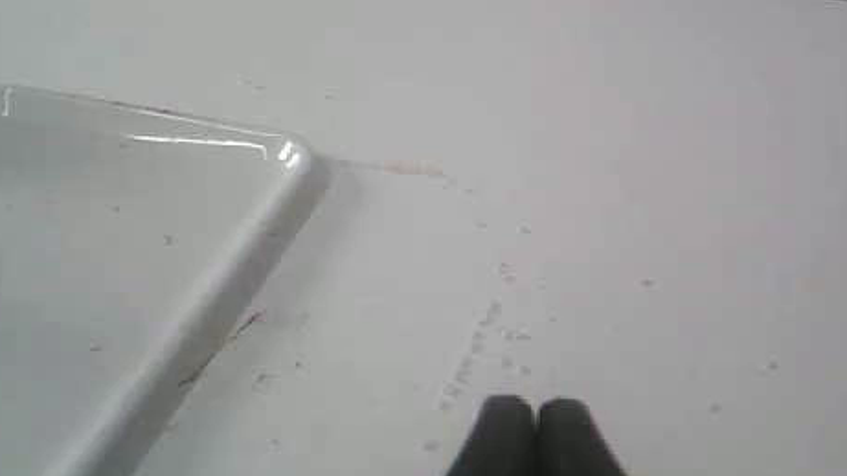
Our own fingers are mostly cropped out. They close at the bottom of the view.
lateral correction for the white plastic tray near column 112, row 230: 19 centimeters to the left.
forward gap from fingertips along the gripper's pointing direction to the white plastic tray: 29 centimeters.
